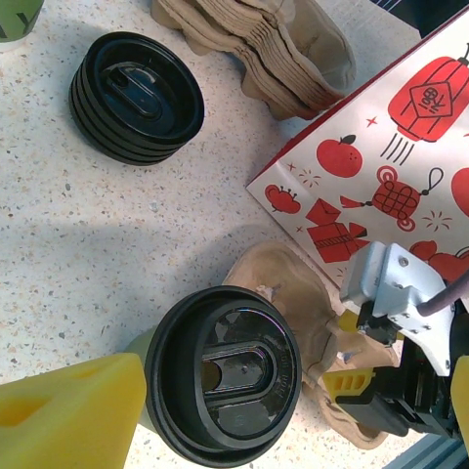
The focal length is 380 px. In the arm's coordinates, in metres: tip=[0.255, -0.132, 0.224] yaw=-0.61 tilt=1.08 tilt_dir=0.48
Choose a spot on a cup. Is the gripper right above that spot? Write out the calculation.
Cup: pixel (6, 20)
Going straight down, the gripper lands at: (148, 385)
Gap right in the picture ≈ -0.103 m
Gap up in the picture ≈ 0.217 m
Picture right, in the arm's axes = (cos(yaw), sin(yaw)) = (cos(-0.61), sin(-0.61)) = (0.820, -0.573)
Picture up, in the arm's axes = (-sin(yaw), cos(yaw)) = (0.573, 0.820)
Move = gap right × picture right + gap up × picture up = -0.103 × (0.820, -0.573) + 0.217 × (0.573, 0.820) = (0.040, 0.237) m
Goal = tip + move = (0.255, -0.132) + (0.040, 0.237) = (0.295, 0.105) m
Length of the move = √(0.040² + 0.237²) = 0.240 m
Lined up (within 0.02 m)? 0.240 ≥ 0.02, so no
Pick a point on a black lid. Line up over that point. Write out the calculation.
Black lid: pixel (139, 97)
Going straight down, the gripper lands at: (148, 385)
Gap right in the picture ≈ -0.015 m
Gap up in the picture ≈ 0.205 m
Picture right, in the arm's axes = (cos(yaw), sin(yaw)) = (cos(-0.61), sin(-0.61)) = (0.820, -0.573)
Picture up, in the arm's axes = (-sin(yaw), cos(yaw)) = (0.573, 0.820)
Move = gap right × picture right + gap up × picture up = -0.015 × (0.820, -0.573) + 0.205 × (0.573, 0.820) = (0.105, 0.177) m
Goal = tip + move = (0.255, -0.132) + (0.105, 0.177) = (0.360, 0.045) m
Length of the move = √(0.105² + 0.177²) = 0.206 m
Lined up before the move (within 0.02 m)? 0.206 ≥ 0.02, so no
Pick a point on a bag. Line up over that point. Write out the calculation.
Bag: pixel (439, 151)
Going straight down, the gripper lands at: (148, 385)
Gap right in the picture ≈ 0.166 m
Gap up in the picture ≈ 0.165 m
Picture right, in the arm's axes = (cos(yaw), sin(yaw)) = (cos(-0.61), sin(-0.61)) = (0.820, -0.573)
Picture up, in the arm's axes = (-sin(yaw), cos(yaw)) = (0.573, 0.820)
Move = gap right × picture right + gap up × picture up = 0.166 × (0.820, -0.573) + 0.165 × (0.573, 0.820) = (0.231, 0.040) m
Goal = tip + move = (0.255, -0.132) + (0.231, 0.040) = (0.486, -0.092) m
Length of the move = √(0.231² + 0.040²) = 0.234 m
Lined up before the move (within 0.02 m)? 0.234 ≥ 0.02, so no
